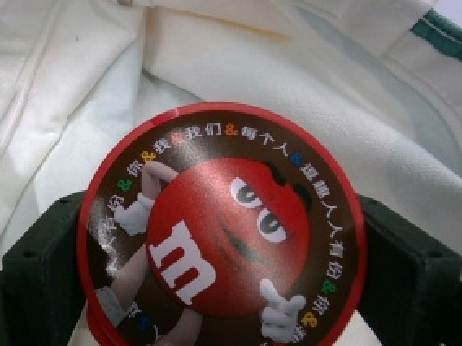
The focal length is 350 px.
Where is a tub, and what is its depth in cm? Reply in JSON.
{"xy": [222, 239], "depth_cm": 7.9}
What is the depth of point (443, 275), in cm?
6.5
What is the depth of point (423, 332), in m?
0.069
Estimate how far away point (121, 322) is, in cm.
7.7
